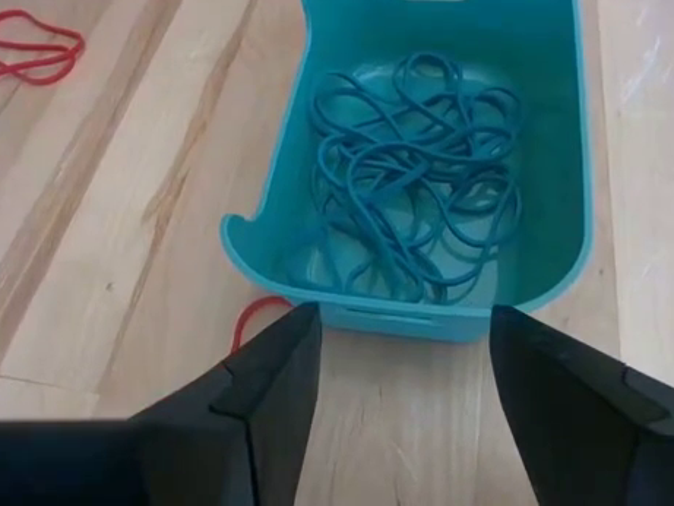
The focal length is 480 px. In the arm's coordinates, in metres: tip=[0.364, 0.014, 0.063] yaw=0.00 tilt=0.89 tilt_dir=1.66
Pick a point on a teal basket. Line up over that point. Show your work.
Teal basket: pixel (509, 32)
Where the gripper would land: (412, 395)
Offset right in the picture: about 0.050 m
Offset up in the picture: about 0.142 m
Picture right, in the arm's axes = (cos(yaw), sin(yaw)) = (cos(0.00), sin(0.00)) = (1.000, 0.000)
Picture up, in the arm's axes = (-sin(yaw), cos(yaw)) = (0.000, 1.000)
Move = offset right * picture right + offset up * picture up = 0.050 * (1.000, 0.000) + 0.142 * (0.000, 1.000) = (0.050, 0.142) m
Target = tip + move = (0.364, 0.014) + (0.050, 0.142) = (0.414, 0.156) m
Distance to move = sqrt(0.050^2 + 0.142^2) = 0.151 m
Lined up before moving (within 0.02 m)? 0.151 >= 0.02, so no
